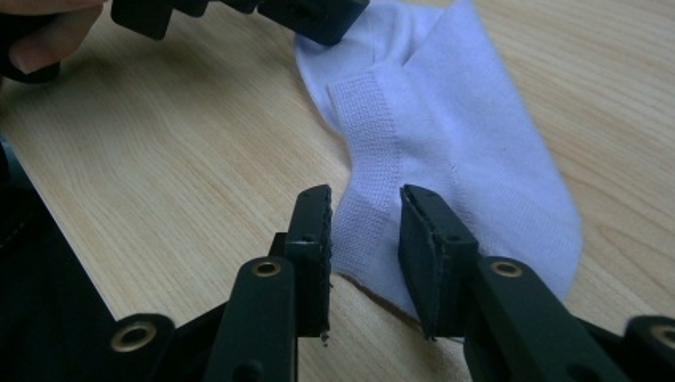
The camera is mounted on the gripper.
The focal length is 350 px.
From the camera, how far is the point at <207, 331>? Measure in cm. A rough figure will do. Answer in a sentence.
Seen from the camera, the point at <207, 331> lies at a depth of 6 cm.

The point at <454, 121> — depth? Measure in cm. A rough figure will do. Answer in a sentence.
Looking through the camera, the point at <454, 121> is about 10 cm away.

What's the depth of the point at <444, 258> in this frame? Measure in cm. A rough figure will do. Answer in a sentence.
In camera coordinates, the point at <444, 258> has a depth of 7 cm.

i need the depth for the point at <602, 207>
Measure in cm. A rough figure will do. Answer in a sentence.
Seen from the camera, the point at <602, 207> lies at a depth of 11 cm.

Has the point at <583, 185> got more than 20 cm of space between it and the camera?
no

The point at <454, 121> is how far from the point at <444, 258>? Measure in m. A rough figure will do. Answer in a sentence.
The point at <454, 121> lies at a distance from the point at <444, 258> of about 0.05 m.

